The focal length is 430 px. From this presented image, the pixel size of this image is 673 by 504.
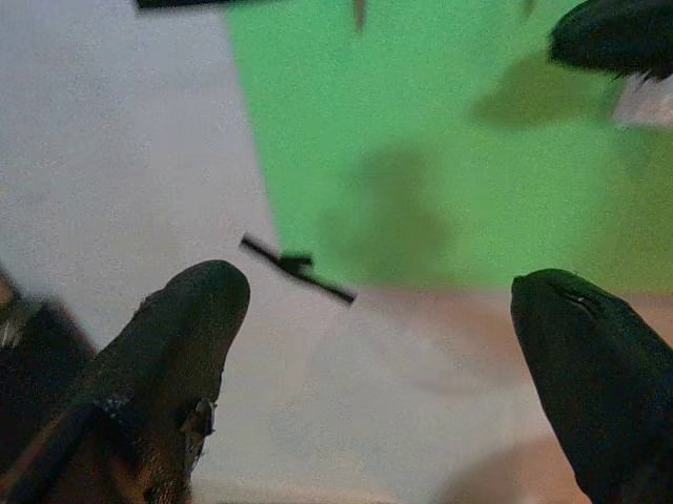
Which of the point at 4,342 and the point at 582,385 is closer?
the point at 582,385

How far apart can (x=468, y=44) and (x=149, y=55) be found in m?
0.209

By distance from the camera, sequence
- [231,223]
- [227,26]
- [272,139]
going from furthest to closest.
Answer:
[231,223], [272,139], [227,26]

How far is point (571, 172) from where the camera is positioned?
0.959 feet

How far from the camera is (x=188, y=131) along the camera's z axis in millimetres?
321

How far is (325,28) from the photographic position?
10.22 inches

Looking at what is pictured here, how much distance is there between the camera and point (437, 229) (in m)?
0.343

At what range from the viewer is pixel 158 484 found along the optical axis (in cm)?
6.6

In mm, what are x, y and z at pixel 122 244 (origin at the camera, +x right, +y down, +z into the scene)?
(-211, -9, 409)

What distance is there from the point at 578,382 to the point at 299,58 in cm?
25.8

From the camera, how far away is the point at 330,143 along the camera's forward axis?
1.013 ft

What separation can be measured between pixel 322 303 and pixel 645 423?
36.6 centimetres

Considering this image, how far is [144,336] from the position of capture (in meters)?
0.068

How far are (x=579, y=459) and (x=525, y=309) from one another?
0.105 ft

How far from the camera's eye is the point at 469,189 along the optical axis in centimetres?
31.5

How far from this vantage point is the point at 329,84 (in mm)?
281

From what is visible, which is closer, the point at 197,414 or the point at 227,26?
the point at 197,414

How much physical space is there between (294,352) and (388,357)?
104 mm

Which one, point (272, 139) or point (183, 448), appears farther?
point (272, 139)

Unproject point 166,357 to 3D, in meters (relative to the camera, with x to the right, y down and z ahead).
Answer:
(-0.027, 0.016, 0.065)

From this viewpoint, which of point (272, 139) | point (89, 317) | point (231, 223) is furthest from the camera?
point (89, 317)

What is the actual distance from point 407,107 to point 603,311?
0.234 meters

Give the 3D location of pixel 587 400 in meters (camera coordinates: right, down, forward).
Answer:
(0.041, 0.025, 0.071)
